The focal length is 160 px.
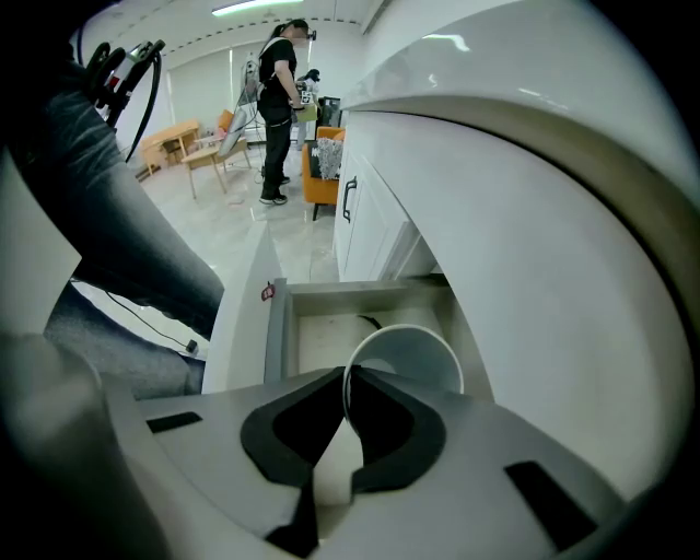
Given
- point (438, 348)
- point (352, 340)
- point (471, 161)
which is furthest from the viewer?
point (352, 340)

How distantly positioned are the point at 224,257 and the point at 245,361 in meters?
1.146

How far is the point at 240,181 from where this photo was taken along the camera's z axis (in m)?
1.557

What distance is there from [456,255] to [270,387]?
0.133 meters

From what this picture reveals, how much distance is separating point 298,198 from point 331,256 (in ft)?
2.681

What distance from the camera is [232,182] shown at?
5.032 ft

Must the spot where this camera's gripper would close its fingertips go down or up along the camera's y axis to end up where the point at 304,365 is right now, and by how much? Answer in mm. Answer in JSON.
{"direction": "down", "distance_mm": 44}

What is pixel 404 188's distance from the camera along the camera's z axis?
158 mm

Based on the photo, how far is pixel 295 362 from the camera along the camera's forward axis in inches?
6.62

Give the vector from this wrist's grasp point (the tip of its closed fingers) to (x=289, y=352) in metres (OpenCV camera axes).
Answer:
(-0.049, 0.009, 0.034)

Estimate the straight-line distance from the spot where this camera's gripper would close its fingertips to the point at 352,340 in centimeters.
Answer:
10.3

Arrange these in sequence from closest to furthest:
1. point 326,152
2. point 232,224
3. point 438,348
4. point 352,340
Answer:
point 438,348 < point 352,340 < point 326,152 < point 232,224

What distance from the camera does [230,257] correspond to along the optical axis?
916 mm

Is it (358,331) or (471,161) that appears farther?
(358,331)

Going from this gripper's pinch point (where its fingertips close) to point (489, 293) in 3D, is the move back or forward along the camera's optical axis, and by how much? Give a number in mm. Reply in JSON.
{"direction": "back", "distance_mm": 35}

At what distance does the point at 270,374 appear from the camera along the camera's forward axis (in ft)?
0.360

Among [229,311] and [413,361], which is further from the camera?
[413,361]

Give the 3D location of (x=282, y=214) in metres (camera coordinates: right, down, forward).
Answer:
(-0.546, -0.581, 1.214)

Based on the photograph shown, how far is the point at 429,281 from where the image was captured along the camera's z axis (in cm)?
20.8

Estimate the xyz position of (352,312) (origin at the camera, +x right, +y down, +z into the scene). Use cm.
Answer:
(0.4, 3.6, 22.2)

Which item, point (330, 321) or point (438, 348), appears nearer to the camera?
point (438, 348)

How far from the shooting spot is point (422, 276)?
217 millimetres

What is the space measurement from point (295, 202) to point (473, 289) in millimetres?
1557

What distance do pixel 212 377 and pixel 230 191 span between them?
2.104 metres

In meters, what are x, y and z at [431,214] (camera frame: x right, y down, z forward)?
(0.066, -0.058, 0.118)

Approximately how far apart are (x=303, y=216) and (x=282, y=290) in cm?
125.7

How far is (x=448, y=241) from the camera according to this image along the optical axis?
4.02 inches
